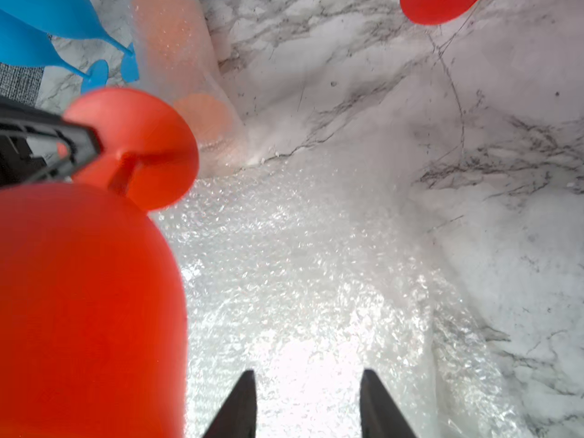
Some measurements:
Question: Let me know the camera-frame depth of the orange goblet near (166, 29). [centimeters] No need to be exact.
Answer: Roughly 35 cm

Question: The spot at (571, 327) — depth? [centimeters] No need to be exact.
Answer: Roughly 19 cm

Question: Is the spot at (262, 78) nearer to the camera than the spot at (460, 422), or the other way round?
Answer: The spot at (460, 422)

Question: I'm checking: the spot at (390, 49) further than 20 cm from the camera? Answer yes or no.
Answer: Yes

